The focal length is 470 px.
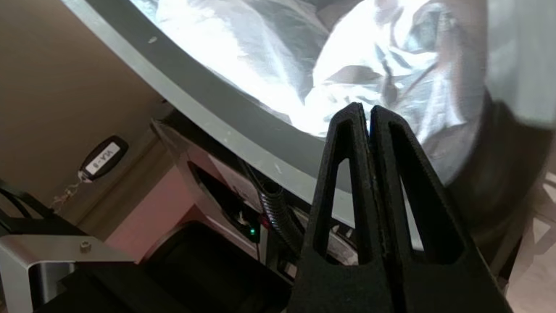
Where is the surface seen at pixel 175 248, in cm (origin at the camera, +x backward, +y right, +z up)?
(-55.6, -11.5, -10.5)

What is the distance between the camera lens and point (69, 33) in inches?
51.41

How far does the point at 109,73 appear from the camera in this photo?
4.297 ft

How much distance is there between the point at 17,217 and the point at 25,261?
7.0cm

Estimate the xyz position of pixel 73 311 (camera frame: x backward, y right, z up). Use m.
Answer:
(-0.446, -0.181, -0.139)

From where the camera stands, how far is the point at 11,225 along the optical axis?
515 mm

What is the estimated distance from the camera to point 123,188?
123.1 cm

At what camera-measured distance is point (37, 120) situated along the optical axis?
1.274 meters

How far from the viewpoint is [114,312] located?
0.450 metres

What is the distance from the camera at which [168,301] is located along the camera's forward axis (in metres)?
0.469

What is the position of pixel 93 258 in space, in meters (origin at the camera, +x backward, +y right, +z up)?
(-0.494, -0.183, -0.101)

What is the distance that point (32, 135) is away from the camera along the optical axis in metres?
1.271

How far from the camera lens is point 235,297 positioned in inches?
20.00
